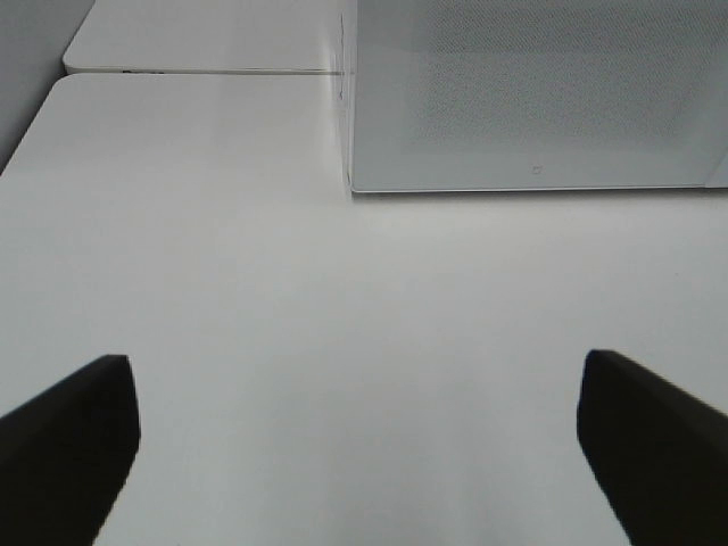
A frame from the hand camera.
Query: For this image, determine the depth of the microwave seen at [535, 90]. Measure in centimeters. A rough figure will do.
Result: Looks like 44 centimeters.
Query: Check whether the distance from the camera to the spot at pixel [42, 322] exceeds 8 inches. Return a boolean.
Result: true
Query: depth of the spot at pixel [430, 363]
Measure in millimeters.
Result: Depth: 399 millimeters.
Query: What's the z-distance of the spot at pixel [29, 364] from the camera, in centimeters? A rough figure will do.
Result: Approximately 40 centimeters.
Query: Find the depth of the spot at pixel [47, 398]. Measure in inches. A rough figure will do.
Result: It's about 4 inches away.
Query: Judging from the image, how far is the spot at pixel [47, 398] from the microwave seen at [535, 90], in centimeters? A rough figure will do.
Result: Looks like 42 centimeters.
